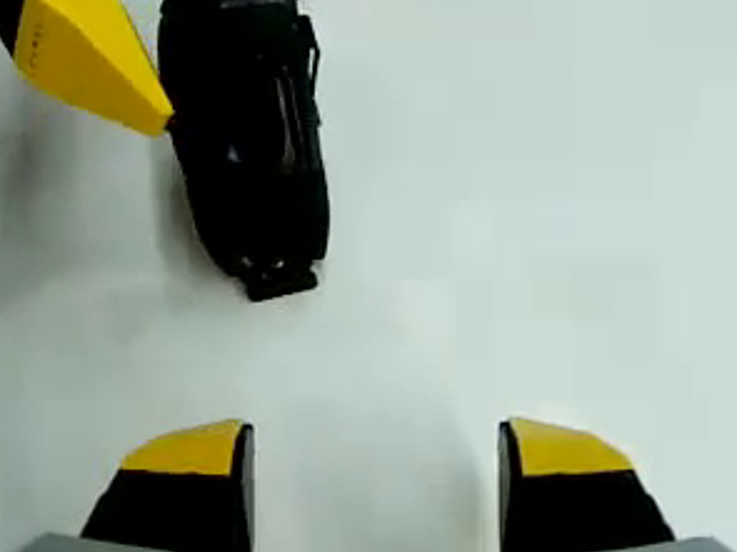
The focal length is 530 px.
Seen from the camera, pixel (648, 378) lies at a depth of 15.9 centimeters.
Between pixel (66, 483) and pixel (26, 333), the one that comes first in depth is pixel (66, 483).
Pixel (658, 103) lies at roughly 22.5 centimeters from the camera.
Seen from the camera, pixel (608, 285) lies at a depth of 17.7 centimeters.
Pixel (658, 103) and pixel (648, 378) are 14.6 centimeters apart.
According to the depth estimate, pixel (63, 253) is 18.9 centimeters from the camera.
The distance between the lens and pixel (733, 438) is 14.4 centimeters.
